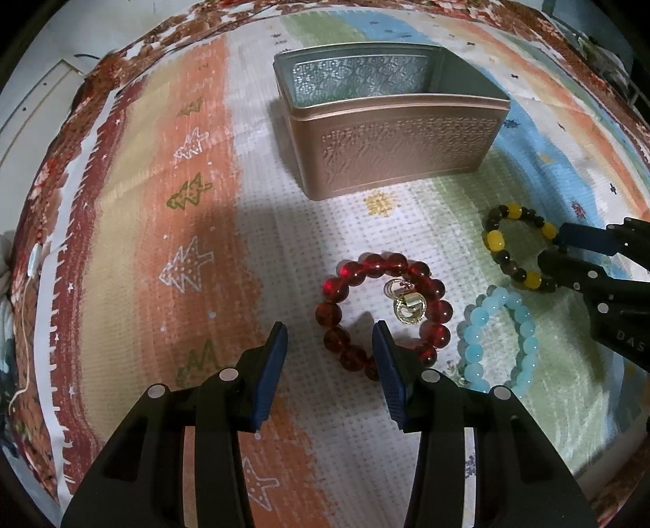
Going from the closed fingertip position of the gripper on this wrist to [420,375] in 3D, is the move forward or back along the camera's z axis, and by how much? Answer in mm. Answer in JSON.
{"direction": "back", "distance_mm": 55}

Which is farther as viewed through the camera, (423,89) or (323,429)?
(423,89)

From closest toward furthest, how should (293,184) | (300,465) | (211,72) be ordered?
(300,465)
(293,184)
(211,72)

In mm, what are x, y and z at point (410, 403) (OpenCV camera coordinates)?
(26, 43, 68)

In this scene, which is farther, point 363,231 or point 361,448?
point 363,231

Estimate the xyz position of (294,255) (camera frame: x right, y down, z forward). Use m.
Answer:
(-0.020, -0.008, 0.143)

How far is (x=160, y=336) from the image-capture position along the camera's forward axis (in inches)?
4.98

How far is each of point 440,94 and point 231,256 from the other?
0.491 feet

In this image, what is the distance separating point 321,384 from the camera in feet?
0.39

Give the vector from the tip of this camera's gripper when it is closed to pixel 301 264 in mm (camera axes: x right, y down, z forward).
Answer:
(-15, -37, 10)

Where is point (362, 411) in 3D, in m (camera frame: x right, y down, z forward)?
(0.017, 0.074, 0.113)

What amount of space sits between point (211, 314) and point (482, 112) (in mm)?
199

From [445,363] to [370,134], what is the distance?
12.9 cm

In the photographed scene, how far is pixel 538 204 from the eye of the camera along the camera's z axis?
15.0 cm

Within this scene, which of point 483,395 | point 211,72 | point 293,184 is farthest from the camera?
point 211,72

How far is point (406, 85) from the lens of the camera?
0.17 metres

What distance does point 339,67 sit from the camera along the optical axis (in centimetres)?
14.6

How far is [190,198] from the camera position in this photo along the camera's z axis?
0.17m

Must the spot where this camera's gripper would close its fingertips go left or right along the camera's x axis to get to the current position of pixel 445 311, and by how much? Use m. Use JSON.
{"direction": "right", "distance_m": 0.064}

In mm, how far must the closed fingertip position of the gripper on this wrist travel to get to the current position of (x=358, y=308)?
21

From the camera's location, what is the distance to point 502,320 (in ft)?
0.41

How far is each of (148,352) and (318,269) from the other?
0.409ft

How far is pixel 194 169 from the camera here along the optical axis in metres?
0.18

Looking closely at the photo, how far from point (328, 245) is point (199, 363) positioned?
0.337 feet

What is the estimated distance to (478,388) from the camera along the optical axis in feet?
0.36

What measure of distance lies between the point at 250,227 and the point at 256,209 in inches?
0.56

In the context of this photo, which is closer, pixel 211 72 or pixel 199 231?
pixel 199 231
